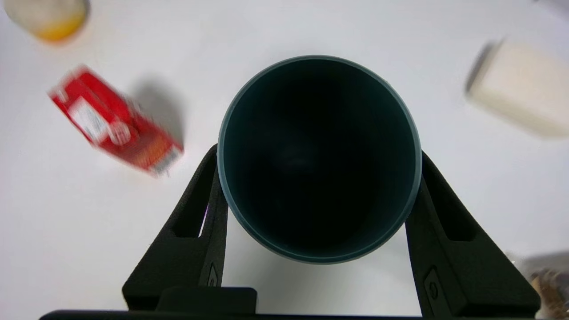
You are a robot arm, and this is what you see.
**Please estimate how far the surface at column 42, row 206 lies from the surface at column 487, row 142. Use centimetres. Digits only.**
42.4

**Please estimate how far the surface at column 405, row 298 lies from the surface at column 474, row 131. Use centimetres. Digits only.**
18.0

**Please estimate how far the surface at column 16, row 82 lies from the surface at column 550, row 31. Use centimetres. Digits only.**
58.2

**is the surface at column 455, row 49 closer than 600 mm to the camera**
Yes

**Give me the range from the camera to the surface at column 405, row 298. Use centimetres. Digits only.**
24.2

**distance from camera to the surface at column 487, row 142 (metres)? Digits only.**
0.290

